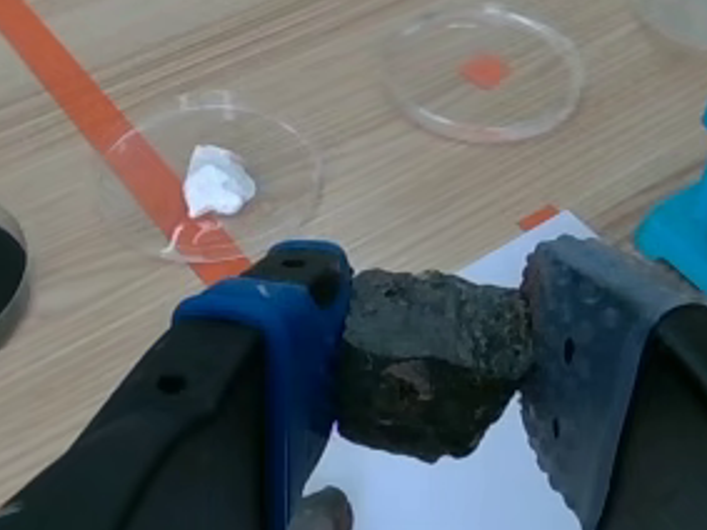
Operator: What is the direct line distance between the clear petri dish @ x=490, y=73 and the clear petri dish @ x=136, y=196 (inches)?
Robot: Somewhere around 6.7 inches.
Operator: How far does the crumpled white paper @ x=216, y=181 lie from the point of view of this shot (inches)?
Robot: Roughly 14.9 inches from the viewpoint.
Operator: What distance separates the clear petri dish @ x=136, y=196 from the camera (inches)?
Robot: Close to 15.4 inches.
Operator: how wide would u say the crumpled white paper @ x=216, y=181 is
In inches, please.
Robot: I'd put it at 1.1 inches.
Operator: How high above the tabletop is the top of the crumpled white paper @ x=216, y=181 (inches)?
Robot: It reaches 0.6 inches.
